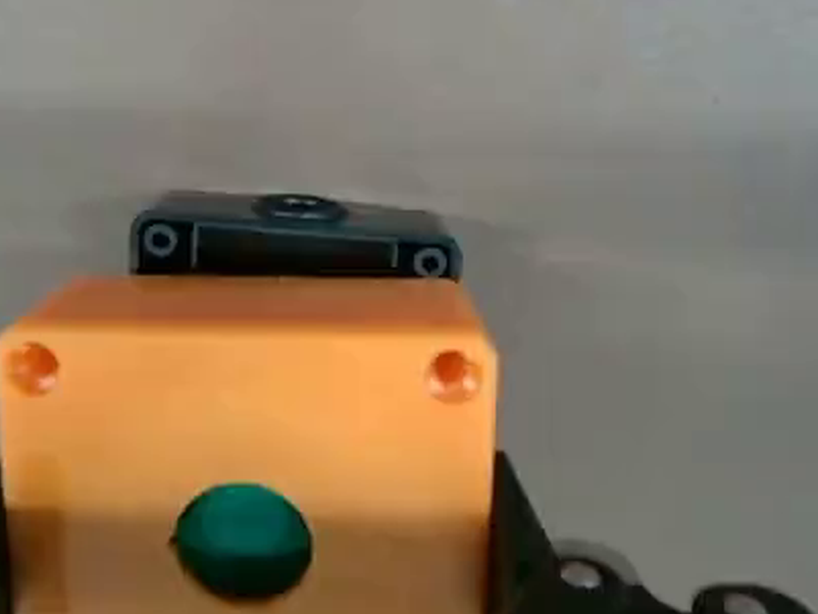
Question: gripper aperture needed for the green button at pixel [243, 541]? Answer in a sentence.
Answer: The estimated width of the green button at pixel [243, 541] is 2.1 cm.

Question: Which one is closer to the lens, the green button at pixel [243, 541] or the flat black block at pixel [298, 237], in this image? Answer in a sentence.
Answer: Of the green button at pixel [243, 541] and the flat black block at pixel [298, 237], the lower depth value goes to the green button.

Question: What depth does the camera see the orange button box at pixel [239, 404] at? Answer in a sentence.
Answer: From the viewpoint of this photo, the orange button box at pixel [239, 404] is 12.2 cm away.

